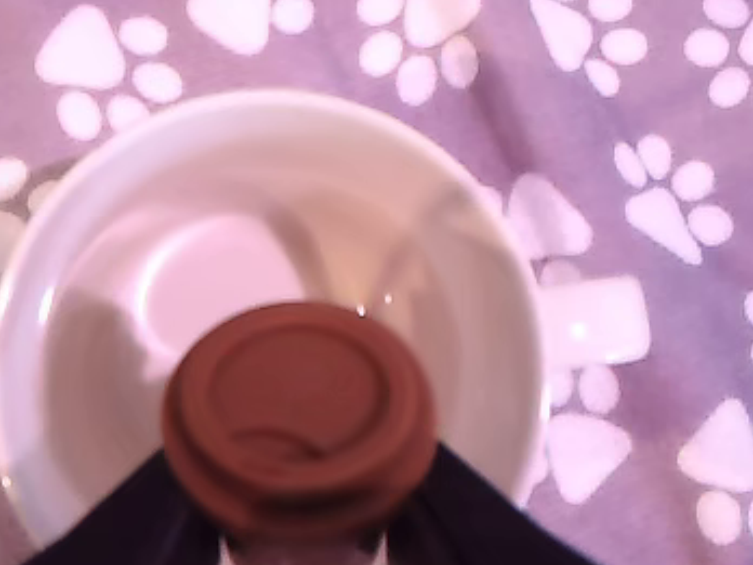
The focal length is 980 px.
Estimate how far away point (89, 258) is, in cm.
15.9
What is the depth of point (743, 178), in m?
0.233
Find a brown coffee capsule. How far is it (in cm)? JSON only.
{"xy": [301, 434], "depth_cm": 9.7}
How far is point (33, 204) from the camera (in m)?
0.216
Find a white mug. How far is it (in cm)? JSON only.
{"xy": [334, 215], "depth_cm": 17.1}
